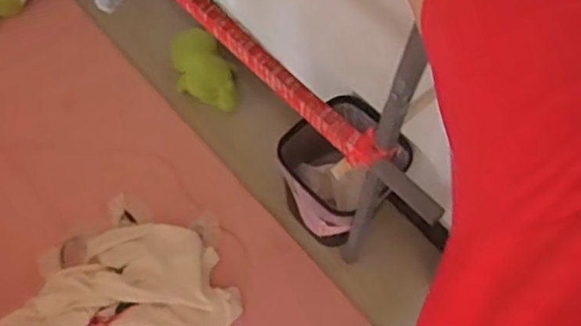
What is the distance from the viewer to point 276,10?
1.43 meters

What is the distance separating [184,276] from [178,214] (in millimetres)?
164

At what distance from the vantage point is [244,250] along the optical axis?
1416 mm

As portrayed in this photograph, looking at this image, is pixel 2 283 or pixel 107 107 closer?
pixel 2 283

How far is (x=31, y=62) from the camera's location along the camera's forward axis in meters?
1.63

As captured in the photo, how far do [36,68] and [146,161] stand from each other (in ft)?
1.39

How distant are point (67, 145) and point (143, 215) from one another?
290 mm

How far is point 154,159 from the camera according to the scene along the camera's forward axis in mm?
1515

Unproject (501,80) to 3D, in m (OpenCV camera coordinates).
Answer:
(0.089, -0.035, 0.260)

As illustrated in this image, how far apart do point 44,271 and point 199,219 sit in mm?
365

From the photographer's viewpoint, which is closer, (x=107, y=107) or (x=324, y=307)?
(x=324, y=307)

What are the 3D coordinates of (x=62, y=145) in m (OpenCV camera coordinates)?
(-0.574, -0.045, 1.543)

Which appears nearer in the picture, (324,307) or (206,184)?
(324,307)

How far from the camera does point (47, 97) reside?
1.60 m

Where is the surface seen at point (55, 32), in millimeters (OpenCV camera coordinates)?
(-637, -353, 1655)

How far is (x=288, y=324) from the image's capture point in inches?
52.83

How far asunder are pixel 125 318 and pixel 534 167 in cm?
121.0

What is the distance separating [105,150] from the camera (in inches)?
60.08

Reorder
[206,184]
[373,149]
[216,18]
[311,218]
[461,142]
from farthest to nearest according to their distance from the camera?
[206,184], [311,218], [216,18], [373,149], [461,142]

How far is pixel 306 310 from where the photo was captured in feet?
4.43

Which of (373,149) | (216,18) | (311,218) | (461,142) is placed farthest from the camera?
(311,218)

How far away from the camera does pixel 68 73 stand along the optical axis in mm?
1621

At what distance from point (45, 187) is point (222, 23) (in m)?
0.74
